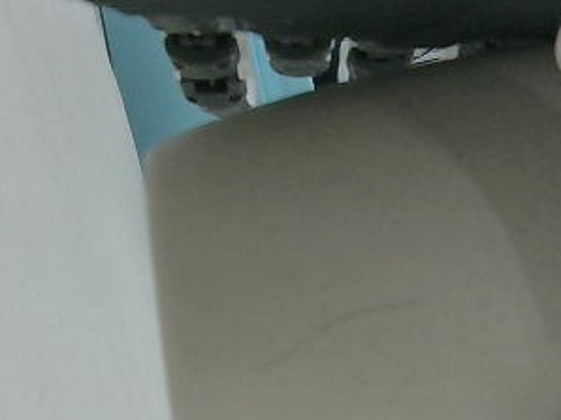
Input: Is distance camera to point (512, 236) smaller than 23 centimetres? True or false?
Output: true
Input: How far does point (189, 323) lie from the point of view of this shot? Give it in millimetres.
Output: approximately 128 millimetres
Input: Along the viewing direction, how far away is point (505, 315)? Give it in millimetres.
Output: approximately 112 millimetres
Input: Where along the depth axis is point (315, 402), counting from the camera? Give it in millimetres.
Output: approximately 122 millimetres
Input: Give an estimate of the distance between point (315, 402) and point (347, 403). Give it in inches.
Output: approximately 0.2 inches
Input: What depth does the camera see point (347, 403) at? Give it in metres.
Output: approximately 0.120 metres
